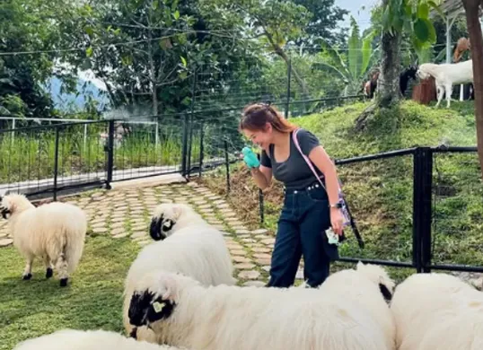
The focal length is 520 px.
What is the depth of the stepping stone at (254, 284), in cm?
451.2
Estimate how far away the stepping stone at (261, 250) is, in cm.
569.9
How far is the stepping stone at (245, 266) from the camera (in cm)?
509.0
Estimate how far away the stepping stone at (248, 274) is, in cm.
483.6
